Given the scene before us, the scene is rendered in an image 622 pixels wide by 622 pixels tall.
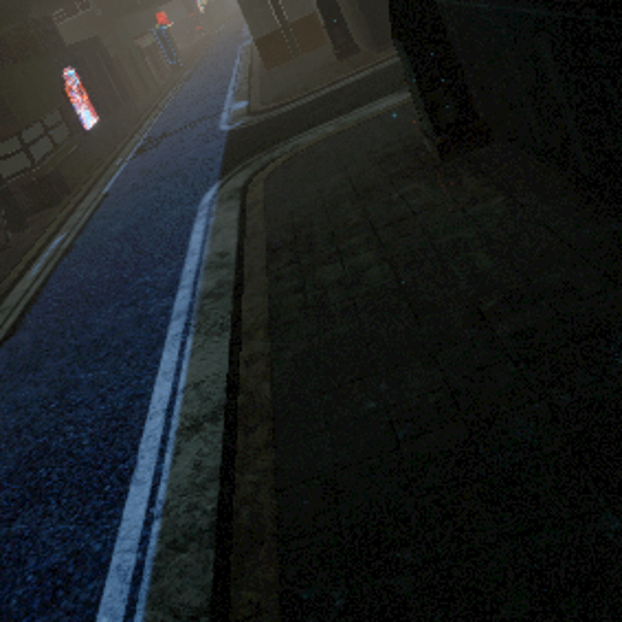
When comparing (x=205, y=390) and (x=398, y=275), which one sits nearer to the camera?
(x=205, y=390)

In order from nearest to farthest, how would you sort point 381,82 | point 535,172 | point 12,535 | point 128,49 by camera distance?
point 12,535, point 535,172, point 381,82, point 128,49

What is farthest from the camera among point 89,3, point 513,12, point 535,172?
point 89,3

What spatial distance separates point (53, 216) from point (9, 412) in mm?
9149

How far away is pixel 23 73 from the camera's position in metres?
16.8

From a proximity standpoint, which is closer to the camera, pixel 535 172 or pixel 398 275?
pixel 398 275

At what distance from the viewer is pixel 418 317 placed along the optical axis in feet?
18.3

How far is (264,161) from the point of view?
11.8m

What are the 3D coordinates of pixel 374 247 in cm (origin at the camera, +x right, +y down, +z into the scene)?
(59, -66, 699)

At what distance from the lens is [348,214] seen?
317 inches

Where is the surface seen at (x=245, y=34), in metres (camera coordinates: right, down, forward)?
(-4.33, -18.59, 44.76)

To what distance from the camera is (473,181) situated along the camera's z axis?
7.44 metres

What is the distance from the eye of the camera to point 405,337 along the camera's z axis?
5.41 metres

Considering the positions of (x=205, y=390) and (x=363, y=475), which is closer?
(x=363, y=475)

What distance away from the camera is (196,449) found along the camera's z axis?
5195 millimetres

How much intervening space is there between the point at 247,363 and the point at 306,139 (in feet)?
22.8

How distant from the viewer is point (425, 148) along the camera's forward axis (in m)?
8.97

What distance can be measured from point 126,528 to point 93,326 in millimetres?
3906

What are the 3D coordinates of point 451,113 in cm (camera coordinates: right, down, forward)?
(155, -224, 791)

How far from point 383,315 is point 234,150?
28.5ft

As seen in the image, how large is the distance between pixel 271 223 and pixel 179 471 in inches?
174

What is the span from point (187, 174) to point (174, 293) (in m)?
5.94

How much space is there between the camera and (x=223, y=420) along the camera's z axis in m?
5.44
